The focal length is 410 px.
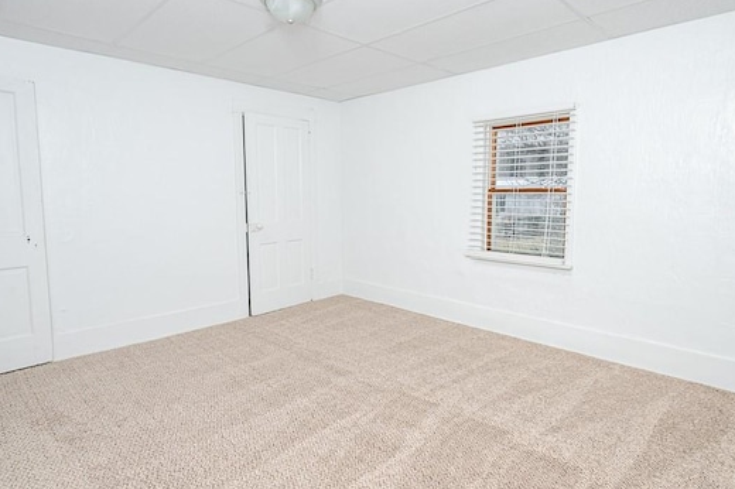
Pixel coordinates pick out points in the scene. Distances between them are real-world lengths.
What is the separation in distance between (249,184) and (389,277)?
6.24ft

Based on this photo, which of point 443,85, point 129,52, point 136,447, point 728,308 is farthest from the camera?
point 443,85

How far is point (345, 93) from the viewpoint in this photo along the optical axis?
4.69 m

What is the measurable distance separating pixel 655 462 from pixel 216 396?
252 cm

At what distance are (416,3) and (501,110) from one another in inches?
62.2

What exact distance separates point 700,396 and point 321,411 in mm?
2446

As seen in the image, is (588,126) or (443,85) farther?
(443,85)

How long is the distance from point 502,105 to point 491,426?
2686 mm

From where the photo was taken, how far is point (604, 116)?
3.11 meters

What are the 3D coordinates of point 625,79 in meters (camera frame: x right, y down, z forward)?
(1.92, -1.23, 2.97)

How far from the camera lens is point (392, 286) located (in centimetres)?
483

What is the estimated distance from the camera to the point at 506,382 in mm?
2926

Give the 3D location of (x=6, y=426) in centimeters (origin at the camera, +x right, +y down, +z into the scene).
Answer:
(-208, 104, 242)

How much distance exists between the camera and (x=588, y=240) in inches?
130

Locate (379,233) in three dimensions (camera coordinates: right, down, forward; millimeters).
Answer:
(145, -133, 4901)

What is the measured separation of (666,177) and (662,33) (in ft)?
3.30

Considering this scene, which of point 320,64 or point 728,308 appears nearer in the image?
point 728,308

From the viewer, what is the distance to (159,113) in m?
3.71

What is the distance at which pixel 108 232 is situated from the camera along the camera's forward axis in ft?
11.6

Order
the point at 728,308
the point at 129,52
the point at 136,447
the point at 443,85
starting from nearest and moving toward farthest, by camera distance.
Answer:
the point at 136,447
the point at 728,308
the point at 129,52
the point at 443,85

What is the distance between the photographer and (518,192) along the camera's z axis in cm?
369

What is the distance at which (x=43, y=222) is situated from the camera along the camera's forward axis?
10.5 ft

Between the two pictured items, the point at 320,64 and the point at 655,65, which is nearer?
the point at 655,65
